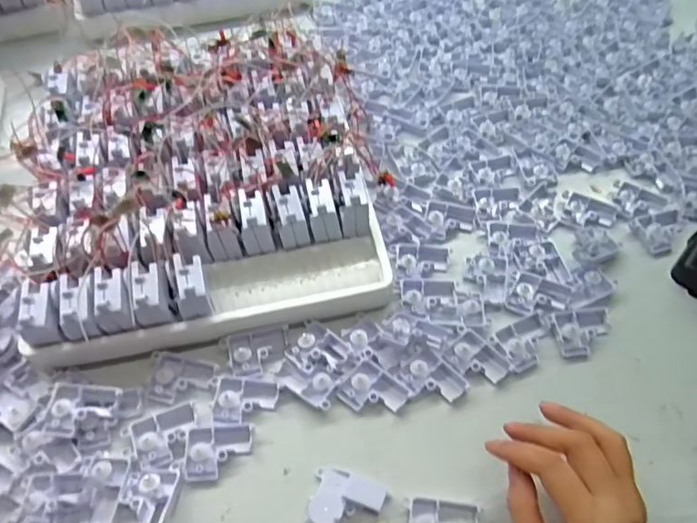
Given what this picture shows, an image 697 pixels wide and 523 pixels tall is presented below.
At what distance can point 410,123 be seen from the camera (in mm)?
570

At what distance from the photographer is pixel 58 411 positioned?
1.236 feet

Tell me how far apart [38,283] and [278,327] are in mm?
175

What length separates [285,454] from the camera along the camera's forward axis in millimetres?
376

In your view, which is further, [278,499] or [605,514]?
[278,499]

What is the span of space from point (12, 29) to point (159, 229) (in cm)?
44.8

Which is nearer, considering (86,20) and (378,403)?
(378,403)

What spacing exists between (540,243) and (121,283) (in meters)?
0.342

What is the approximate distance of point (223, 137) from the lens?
48.2cm

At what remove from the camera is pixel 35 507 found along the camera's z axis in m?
0.347

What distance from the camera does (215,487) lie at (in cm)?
36.3

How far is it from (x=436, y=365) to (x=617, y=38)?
1.614ft

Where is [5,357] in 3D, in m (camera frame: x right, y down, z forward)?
(-0.262, 0.075, 0.418)

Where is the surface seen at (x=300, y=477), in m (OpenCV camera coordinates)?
(-0.034, 0.152, 0.366)

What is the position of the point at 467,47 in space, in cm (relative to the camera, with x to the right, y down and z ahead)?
(14.0, -25.0, 65.0)

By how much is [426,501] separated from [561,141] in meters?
0.380

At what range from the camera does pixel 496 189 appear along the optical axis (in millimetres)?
509

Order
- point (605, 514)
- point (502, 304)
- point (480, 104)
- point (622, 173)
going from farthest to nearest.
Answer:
1. point (480, 104)
2. point (622, 173)
3. point (502, 304)
4. point (605, 514)

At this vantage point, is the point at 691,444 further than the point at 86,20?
No

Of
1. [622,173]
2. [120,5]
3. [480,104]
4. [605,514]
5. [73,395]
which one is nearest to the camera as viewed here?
[605,514]

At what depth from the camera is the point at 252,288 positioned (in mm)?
436

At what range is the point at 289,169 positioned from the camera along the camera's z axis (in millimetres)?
449

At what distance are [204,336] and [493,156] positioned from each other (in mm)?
325
